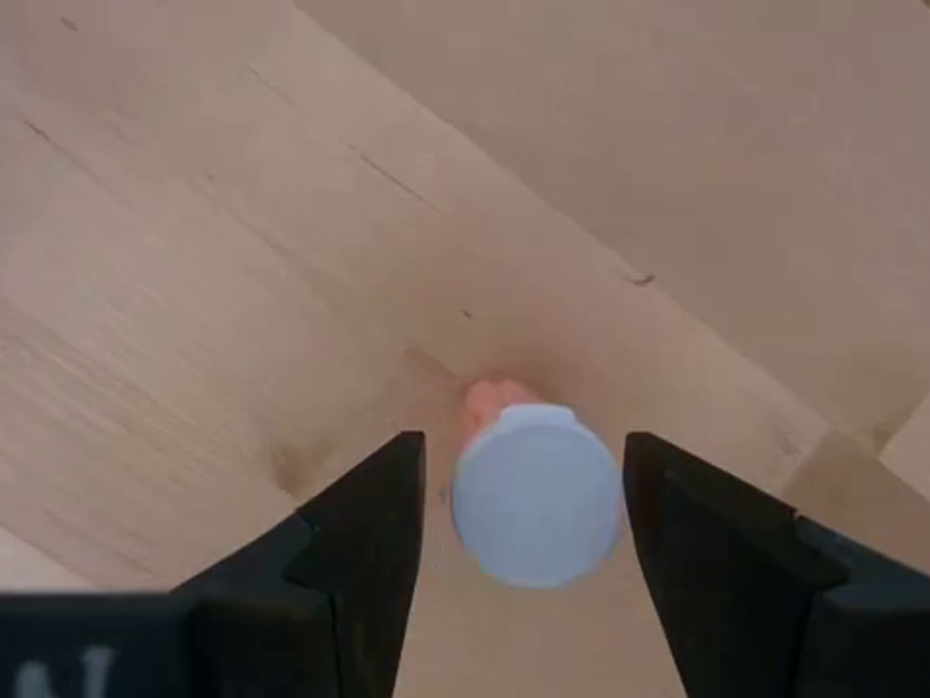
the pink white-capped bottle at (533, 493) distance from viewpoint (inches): 3.8
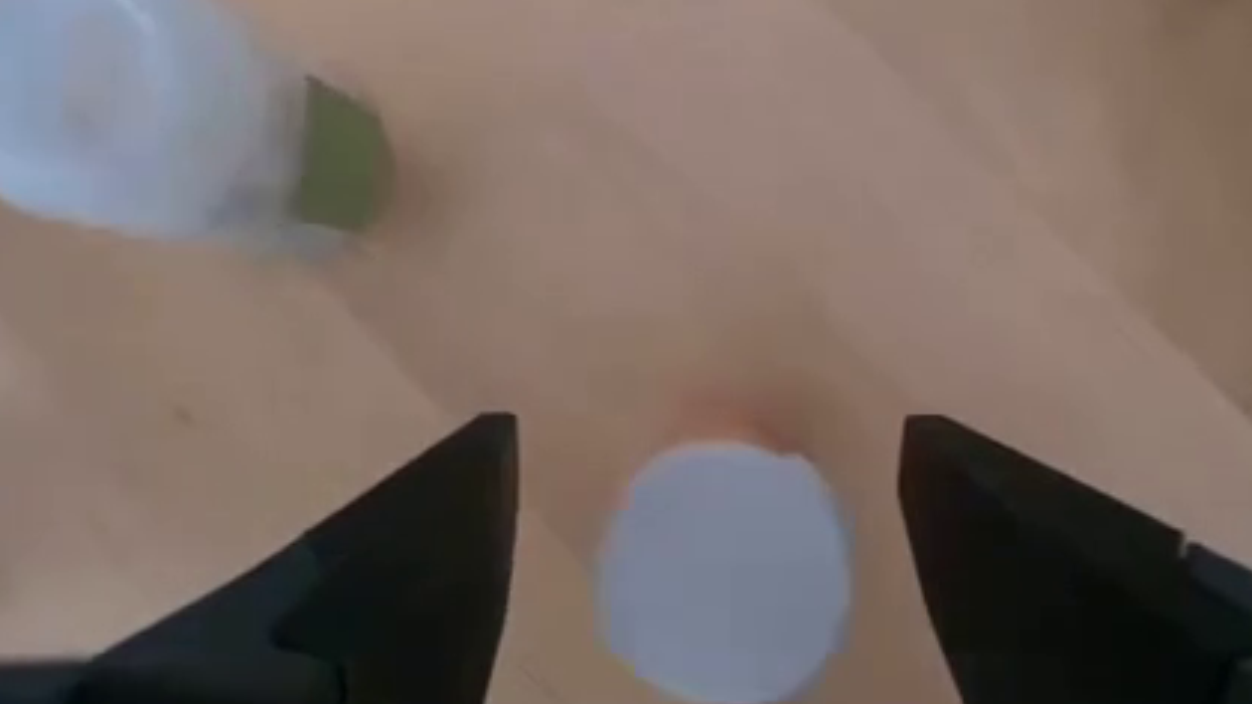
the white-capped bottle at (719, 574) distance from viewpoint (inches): 3.8
